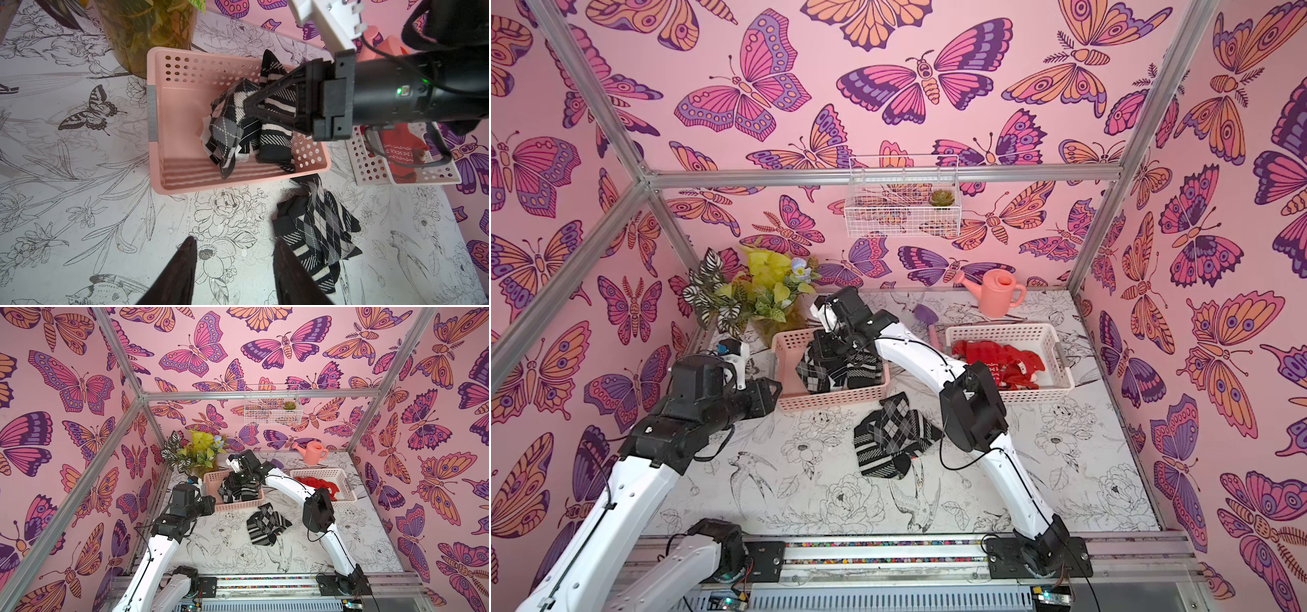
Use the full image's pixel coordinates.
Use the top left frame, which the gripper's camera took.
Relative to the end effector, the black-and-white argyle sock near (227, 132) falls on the left.
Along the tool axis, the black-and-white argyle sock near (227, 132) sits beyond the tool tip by 145 millimetres.
